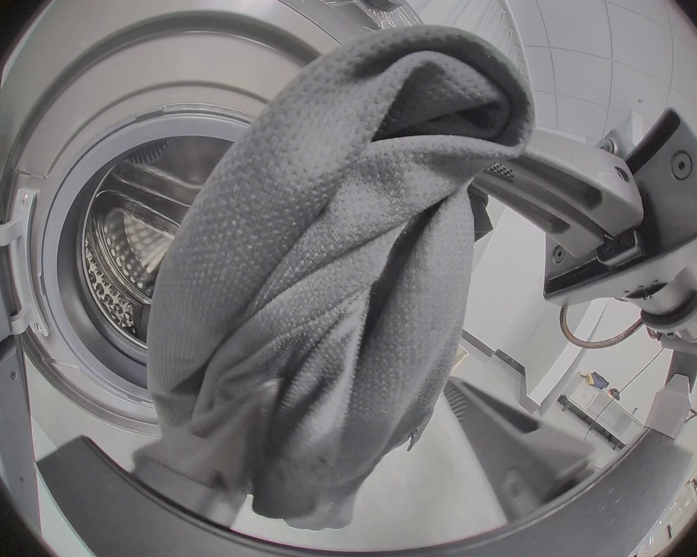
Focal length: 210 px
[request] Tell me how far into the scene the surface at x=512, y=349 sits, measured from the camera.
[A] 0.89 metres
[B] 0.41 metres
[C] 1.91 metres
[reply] C
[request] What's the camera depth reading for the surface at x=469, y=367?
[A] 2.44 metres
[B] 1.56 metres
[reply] B
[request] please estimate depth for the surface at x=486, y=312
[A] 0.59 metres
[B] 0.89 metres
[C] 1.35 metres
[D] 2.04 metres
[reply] D
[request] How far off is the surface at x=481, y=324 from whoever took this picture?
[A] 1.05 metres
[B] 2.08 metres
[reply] B
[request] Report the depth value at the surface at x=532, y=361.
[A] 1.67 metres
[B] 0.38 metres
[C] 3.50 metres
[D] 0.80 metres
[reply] A
